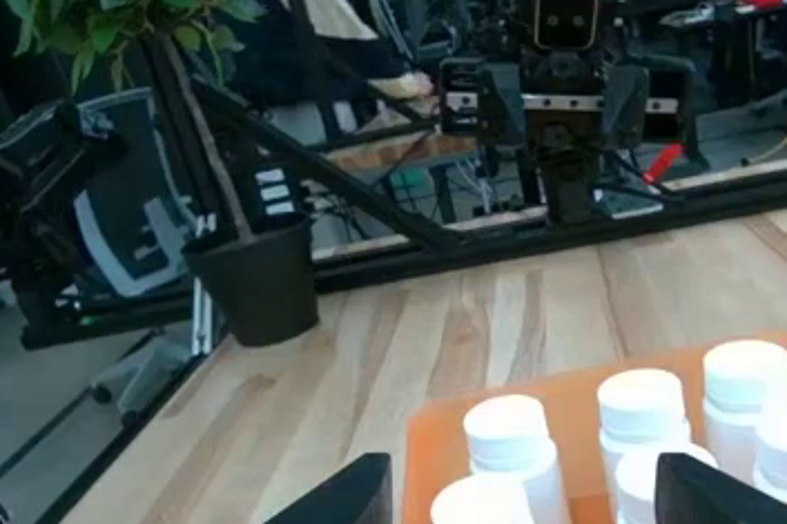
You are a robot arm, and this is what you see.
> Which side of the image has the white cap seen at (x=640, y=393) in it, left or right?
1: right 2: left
1
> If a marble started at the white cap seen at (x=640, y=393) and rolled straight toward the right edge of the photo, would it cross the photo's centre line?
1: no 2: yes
1
